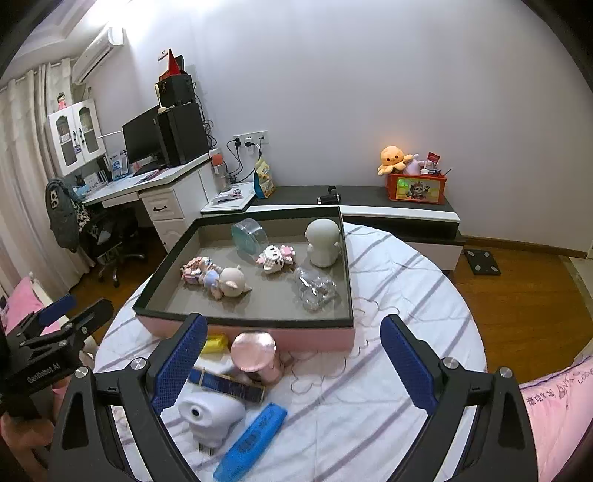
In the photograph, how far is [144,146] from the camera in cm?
131.4

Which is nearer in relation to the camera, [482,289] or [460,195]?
[482,289]

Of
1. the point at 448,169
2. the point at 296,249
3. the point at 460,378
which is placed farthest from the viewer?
the point at 448,169

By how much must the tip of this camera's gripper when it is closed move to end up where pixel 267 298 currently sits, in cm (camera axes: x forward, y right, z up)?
(17.9, -3.4, -2.3)

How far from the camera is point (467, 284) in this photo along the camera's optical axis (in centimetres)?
105.9

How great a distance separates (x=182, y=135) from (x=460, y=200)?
1801mm

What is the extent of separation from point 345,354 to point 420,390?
0.574ft

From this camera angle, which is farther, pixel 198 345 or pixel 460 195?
pixel 460 195

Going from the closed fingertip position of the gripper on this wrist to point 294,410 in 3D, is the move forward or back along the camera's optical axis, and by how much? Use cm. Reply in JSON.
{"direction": "forward", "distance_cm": 5.7}

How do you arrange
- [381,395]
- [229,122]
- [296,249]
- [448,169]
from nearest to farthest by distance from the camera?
1. [381,395]
2. [296,249]
3. [448,169]
4. [229,122]

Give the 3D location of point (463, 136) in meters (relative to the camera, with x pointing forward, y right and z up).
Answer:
(0.940, 1.029, 0.705)

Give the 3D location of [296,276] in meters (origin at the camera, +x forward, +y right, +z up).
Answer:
(0.306, 0.006, -0.029)

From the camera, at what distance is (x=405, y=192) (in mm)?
1083

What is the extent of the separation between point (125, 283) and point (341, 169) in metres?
1.862

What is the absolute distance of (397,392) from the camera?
0.179m

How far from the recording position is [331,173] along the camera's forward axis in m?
1.346

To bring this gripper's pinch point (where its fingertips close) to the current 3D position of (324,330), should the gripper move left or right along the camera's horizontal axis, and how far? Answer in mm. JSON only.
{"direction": "right", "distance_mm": 30}

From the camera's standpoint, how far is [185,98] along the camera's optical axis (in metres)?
1.041

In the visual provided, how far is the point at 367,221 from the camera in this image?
108.9 centimetres

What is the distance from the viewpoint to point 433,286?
27.6cm

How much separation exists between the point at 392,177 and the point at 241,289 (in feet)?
3.455

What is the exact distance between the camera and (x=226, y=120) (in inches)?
49.95

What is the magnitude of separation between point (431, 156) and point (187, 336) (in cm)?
143.5

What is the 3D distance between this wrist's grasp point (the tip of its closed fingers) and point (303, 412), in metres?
0.129

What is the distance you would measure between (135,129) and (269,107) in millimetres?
1052

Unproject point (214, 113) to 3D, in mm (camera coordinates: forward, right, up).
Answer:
(1250, -518, 939)

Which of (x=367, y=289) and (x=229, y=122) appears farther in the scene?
(x=229, y=122)
